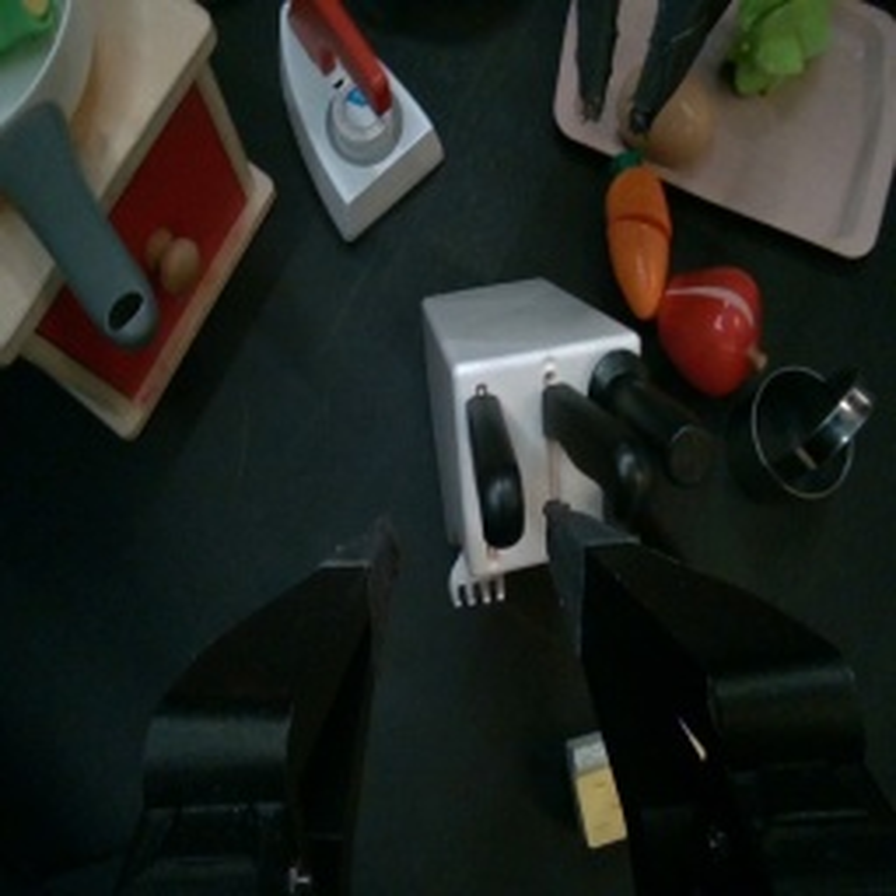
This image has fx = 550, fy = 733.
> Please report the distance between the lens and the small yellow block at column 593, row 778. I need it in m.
The camera is 0.252 m from the small yellow block at column 593, row 778.
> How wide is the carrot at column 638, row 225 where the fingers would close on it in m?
0.032 m, roughly.
